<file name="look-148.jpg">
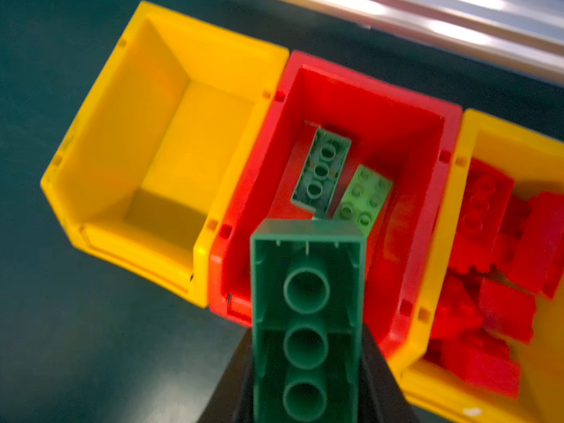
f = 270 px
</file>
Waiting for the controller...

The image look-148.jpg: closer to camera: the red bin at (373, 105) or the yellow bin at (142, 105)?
red bin
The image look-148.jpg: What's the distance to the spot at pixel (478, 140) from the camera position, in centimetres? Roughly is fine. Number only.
17
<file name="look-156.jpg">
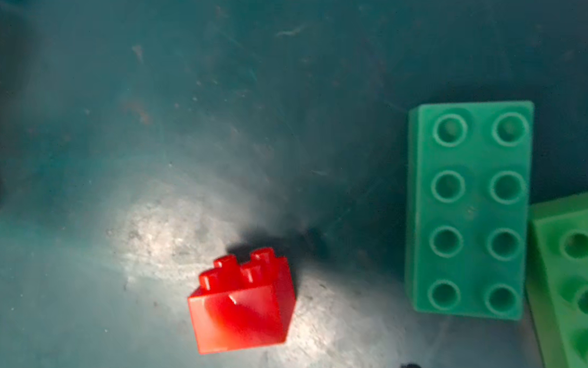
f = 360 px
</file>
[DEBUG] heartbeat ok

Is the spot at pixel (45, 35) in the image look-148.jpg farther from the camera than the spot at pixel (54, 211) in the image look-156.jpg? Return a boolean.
true
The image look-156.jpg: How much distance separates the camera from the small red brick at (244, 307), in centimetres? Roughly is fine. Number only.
12
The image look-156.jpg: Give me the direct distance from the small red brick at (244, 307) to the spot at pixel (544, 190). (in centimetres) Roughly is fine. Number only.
11
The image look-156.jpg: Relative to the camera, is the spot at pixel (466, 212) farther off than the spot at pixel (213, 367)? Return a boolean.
false
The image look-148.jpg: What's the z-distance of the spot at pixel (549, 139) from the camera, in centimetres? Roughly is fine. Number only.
15
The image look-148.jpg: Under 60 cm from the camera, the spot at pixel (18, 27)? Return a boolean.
true
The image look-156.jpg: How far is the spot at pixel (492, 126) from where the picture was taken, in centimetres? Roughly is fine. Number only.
12
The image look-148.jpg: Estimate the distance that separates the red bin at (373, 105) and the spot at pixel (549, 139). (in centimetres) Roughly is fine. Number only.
11
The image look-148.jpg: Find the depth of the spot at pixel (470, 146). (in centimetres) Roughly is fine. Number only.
16
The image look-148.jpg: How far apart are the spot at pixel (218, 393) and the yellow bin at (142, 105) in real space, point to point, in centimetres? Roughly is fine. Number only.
21
